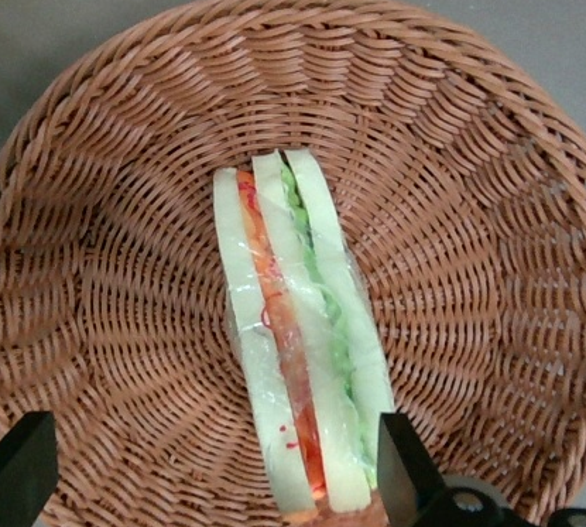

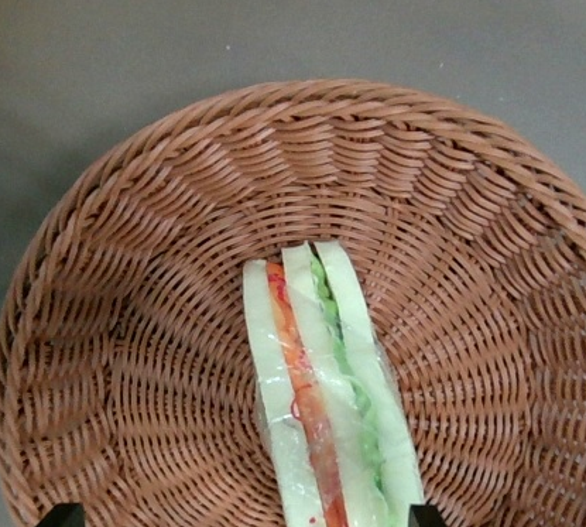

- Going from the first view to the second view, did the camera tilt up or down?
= up
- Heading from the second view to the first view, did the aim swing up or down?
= down
